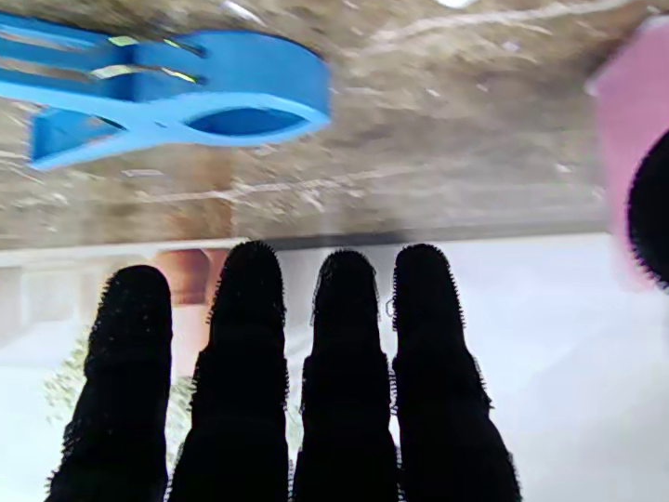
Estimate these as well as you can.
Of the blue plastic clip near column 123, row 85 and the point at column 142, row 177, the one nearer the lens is the blue plastic clip near column 123, row 85.
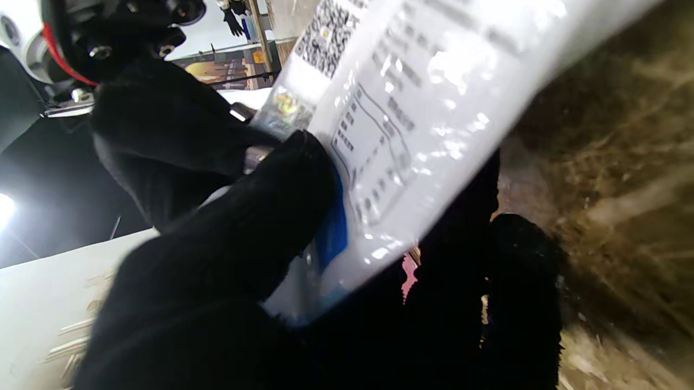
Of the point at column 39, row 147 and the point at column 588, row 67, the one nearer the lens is the point at column 588, row 67.
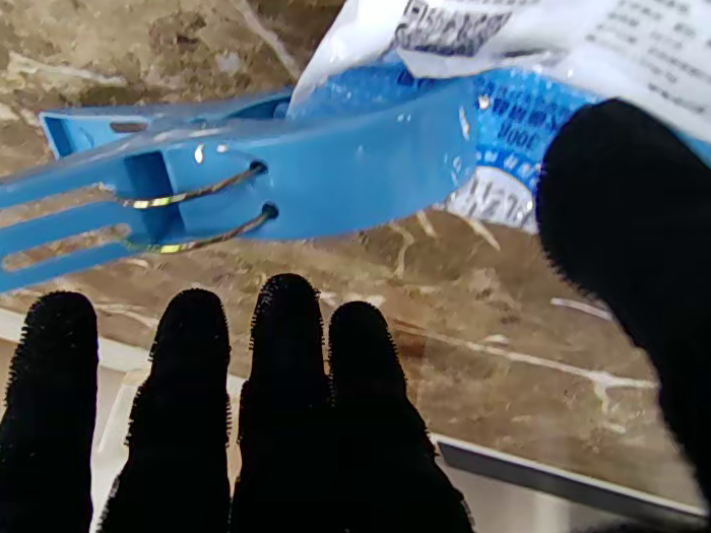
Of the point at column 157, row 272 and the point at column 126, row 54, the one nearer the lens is the point at column 126, row 54.
